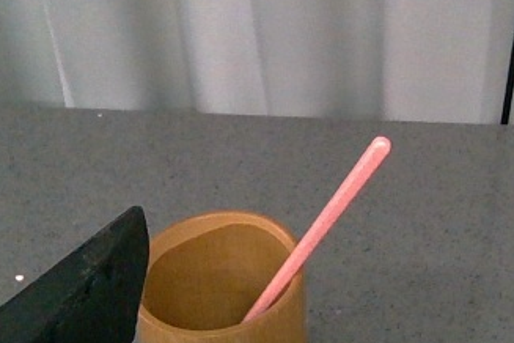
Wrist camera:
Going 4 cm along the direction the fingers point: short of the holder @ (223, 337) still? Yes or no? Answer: yes
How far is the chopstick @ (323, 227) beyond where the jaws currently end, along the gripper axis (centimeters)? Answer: 12.9 cm from the fingertips.
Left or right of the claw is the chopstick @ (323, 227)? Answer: I'd say left.
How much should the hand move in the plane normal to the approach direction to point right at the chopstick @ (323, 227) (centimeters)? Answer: Move 1.7 cm left and 12.0 cm down.
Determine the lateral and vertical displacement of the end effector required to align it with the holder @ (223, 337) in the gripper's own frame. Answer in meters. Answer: Move the gripper 0.058 m left and 0.152 m down.
